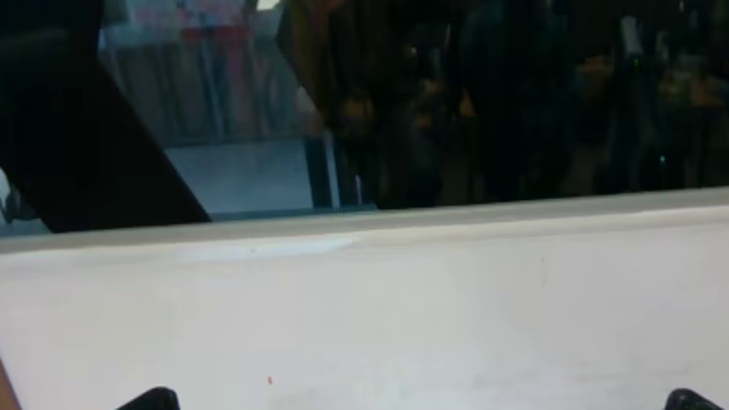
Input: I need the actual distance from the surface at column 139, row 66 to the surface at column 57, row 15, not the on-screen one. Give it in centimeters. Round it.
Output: approx 10 cm
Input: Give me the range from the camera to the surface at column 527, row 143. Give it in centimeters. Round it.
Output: Approximately 69 cm.
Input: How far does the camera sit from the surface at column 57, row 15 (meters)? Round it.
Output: Around 0.68 m.
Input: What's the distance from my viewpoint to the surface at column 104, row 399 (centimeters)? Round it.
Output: It's roughly 83 cm from the lens.
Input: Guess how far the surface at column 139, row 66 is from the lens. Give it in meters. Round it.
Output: It's 0.70 m away.
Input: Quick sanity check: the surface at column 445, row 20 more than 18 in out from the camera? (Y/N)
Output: Y
